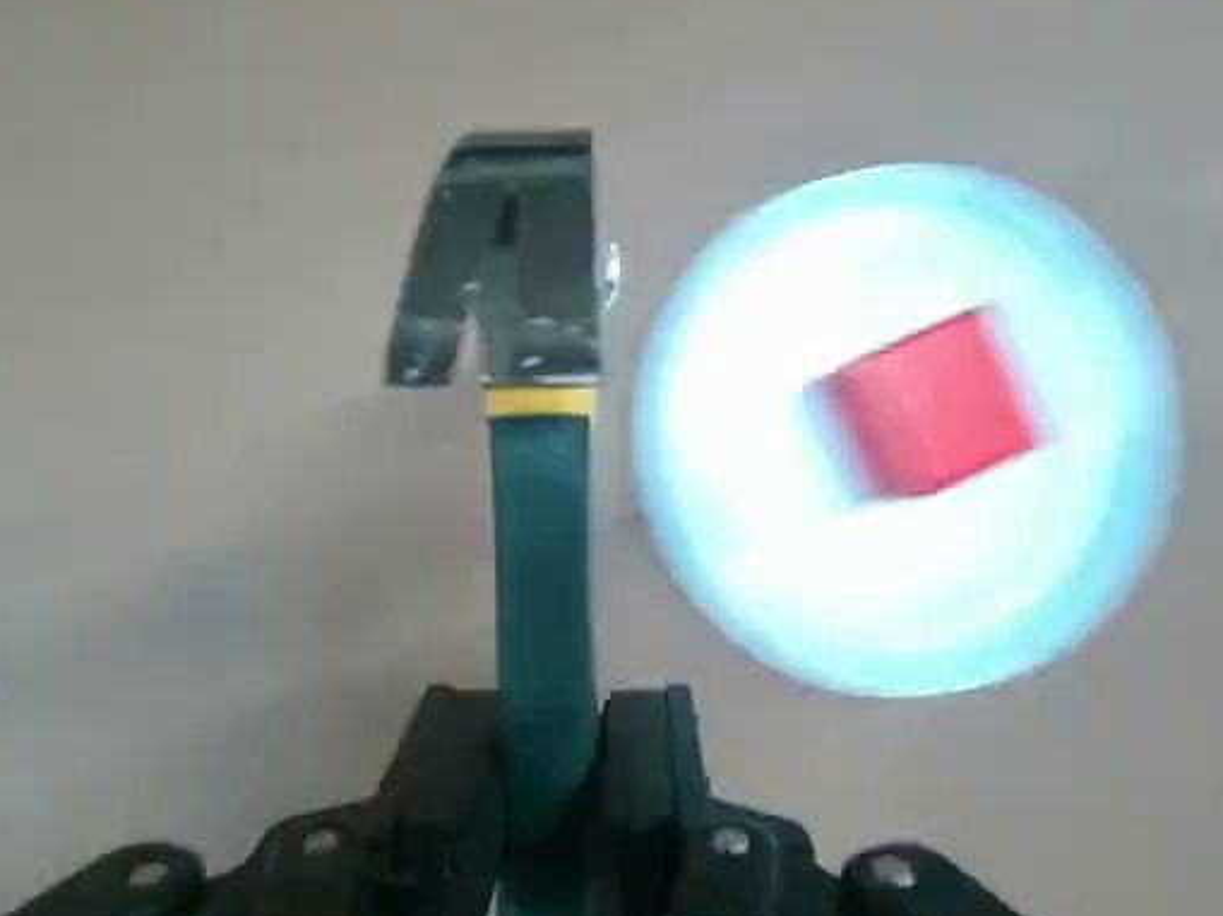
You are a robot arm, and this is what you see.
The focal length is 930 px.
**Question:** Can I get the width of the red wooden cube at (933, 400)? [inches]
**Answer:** about 2.2in

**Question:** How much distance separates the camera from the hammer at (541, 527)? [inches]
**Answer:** about 4.6in

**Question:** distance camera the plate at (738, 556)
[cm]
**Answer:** about 32.3cm

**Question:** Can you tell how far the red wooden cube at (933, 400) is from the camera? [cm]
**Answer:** about 29.4cm

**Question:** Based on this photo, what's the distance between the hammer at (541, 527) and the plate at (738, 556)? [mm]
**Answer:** about 215mm

